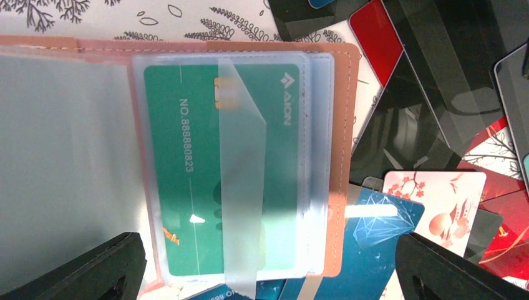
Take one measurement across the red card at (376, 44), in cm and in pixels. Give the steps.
Actual size ≈ 1.5 cm
Opposite edges: (364, 51), (396, 34)
Size in pixels = √((396 - 364)² + (51 - 34)²) = 36 px
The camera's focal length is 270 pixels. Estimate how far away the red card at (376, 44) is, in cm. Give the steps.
Distance = focal length × actual size / size in pixels = 270 × 1.5 / 36 = 11.2 cm
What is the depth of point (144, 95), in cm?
9.1
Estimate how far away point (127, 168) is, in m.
0.09
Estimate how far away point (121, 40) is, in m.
0.10
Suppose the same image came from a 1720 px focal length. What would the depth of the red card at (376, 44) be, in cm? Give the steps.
Distance = focal length × actual size / size in pixels = 1720 × 1.5 / 36 = 71.7 cm
